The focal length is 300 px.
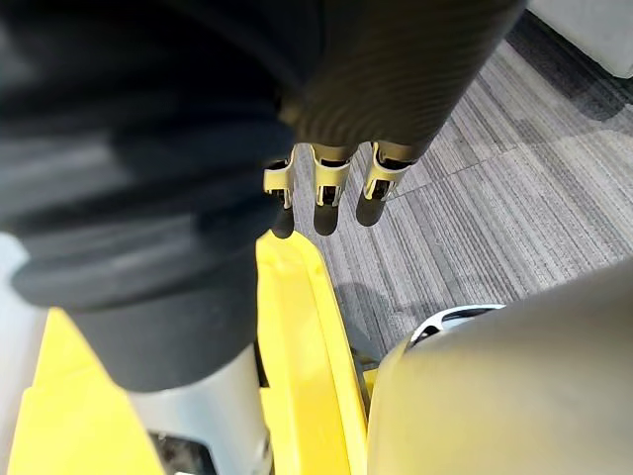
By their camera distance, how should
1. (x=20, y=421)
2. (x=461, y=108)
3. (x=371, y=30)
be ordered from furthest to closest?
1. (x=461, y=108)
2. (x=20, y=421)
3. (x=371, y=30)

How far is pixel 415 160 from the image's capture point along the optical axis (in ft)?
0.399

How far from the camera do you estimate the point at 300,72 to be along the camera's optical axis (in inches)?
2.16

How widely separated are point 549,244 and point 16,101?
65.5 centimetres

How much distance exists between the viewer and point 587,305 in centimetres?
5.5

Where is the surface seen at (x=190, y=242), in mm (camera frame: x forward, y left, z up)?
(49, 19, 1)

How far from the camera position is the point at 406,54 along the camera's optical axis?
0.200ft

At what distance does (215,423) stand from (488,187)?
66.1 centimetres

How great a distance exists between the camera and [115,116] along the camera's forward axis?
40 millimetres

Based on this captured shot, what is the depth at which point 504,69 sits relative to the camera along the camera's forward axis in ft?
2.148

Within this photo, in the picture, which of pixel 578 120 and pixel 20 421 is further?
pixel 578 120

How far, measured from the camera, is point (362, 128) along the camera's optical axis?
0.280 ft

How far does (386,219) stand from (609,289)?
2.010 feet

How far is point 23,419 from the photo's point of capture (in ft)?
0.901

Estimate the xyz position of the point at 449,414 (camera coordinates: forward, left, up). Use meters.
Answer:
(0.085, -0.040, -0.047)

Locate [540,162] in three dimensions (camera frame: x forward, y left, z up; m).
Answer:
(0.563, -0.440, 0.162)

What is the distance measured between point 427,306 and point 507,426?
524 millimetres

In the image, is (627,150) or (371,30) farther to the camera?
(627,150)

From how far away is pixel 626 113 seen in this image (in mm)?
529

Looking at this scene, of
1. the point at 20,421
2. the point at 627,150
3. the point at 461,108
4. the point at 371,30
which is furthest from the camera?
the point at 461,108

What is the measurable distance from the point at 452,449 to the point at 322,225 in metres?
0.127

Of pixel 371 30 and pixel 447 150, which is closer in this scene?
pixel 371 30
